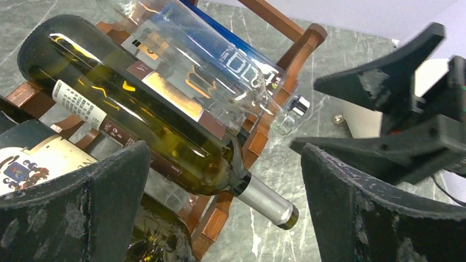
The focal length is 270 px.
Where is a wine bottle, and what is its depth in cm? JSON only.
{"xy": [96, 80], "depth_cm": 21.3}
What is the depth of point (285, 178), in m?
0.58
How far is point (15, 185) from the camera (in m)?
0.17
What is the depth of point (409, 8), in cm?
81.1
